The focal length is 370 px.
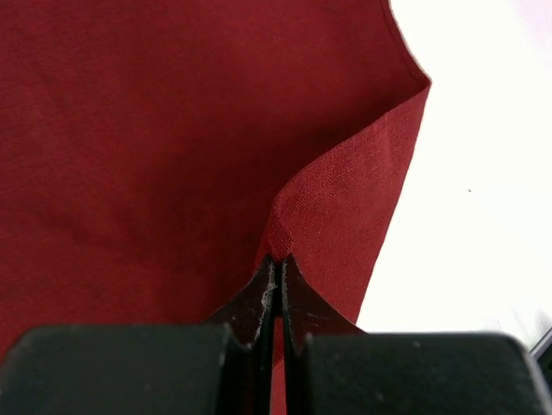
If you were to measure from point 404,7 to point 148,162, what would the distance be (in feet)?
0.785

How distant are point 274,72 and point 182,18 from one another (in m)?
0.065

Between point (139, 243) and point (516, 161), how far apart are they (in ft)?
1.156

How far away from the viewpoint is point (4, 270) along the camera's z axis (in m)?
0.184

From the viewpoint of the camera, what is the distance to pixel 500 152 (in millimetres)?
344

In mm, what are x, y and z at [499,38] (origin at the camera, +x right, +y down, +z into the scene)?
(211, -159, 344)

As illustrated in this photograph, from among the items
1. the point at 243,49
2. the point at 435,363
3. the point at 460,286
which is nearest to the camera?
the point at 435,363

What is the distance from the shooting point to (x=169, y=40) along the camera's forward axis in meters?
0.218

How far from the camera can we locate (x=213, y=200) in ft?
0.744

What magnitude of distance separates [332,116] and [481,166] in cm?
16.7

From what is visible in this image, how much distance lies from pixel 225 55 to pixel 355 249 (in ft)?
0.482

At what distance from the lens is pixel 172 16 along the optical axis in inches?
8.60

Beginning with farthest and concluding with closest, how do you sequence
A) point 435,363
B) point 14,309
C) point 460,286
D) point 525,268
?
1. point 525,268
2. point 460,286
3. point 14,309
4. point 435,363

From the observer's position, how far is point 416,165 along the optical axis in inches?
11.84

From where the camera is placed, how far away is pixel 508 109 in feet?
1.146

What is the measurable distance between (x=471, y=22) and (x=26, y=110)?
0.354 meters

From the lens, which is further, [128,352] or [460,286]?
[460,286]

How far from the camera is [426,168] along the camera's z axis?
1.002 ft

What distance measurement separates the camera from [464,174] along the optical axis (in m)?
0.324

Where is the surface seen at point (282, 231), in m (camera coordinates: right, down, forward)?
(0.003, 0.010, 0.156)

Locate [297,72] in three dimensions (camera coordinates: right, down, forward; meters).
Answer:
(0.014, -0.093, 0.254)

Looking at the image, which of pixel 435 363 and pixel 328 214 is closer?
pixel 435 363
